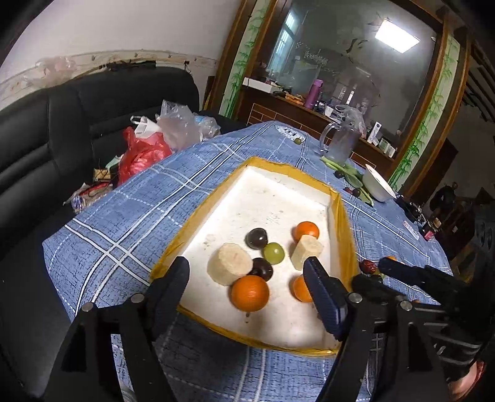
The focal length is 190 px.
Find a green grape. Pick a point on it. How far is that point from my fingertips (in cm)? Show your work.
Where the fingertips would meet: pixel (246, 257), depth ≈ 13.1 cm
Green grape: pixel (273, 253), depth ≈ 21.1 cm
Forward = object depth - fingertip depth = 21.1 - 13.1 = 8.0 cm
Right of the fingertips ≈ 3.1 cm
Down from the fingertips ≈ 1.7 cm
Straight-line distance = sqrt(forward^2 + right^2 + down^2) = sqrt(8.0^2 + 3.1^2 + 1.7^2) = 8.7 cm
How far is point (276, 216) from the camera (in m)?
0.291
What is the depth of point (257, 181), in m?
0.346
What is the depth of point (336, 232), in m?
0.279
